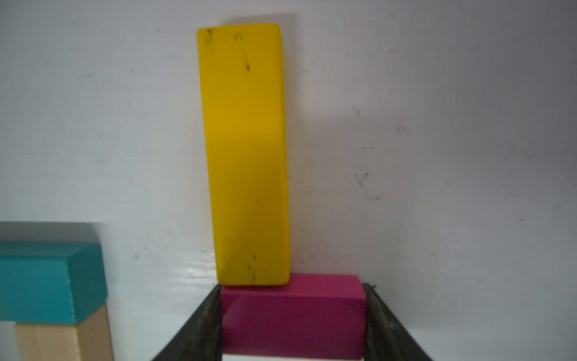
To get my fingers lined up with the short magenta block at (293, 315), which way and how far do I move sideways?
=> Left by 0.3 centimetres
